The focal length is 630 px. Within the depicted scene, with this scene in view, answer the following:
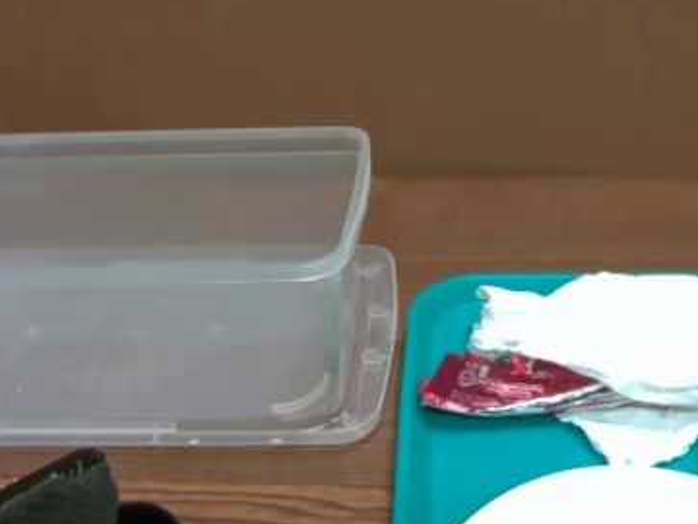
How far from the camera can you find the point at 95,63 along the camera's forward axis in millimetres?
605

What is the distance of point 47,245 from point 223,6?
24.5 centimetres

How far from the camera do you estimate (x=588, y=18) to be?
0.51 meters

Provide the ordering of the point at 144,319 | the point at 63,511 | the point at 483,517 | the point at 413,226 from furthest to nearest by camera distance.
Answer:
the point at 413,226 → the point at 144,319 → the point at 483,517 → the point at 63,511

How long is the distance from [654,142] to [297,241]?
34.9cm

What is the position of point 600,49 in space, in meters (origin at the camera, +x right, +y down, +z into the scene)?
(0.218, -0.185, 0.525)

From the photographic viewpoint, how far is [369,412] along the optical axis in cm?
33.3

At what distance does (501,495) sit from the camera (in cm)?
25.7

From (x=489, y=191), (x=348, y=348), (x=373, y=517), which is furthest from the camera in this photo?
(x=489, y=191)

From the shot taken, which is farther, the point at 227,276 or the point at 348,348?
the point at 348,348

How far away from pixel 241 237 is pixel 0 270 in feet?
0.62

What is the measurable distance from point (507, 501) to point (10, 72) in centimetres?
59.7

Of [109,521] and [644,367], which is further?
[644,367]

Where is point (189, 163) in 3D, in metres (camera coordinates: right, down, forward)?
(-0.107, -0.067, 0.443)

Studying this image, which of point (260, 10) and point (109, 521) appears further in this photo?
point (260, 10)

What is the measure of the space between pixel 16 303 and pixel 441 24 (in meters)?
0.39

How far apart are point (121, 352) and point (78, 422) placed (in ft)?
0.19

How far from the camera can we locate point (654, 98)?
1.771 feet

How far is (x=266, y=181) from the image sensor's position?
442mm

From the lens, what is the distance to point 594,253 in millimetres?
452

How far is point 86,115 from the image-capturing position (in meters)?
0.63

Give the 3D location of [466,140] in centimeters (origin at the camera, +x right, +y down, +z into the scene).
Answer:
(11.1, -11.4, 58.5)

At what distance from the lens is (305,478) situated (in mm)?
305
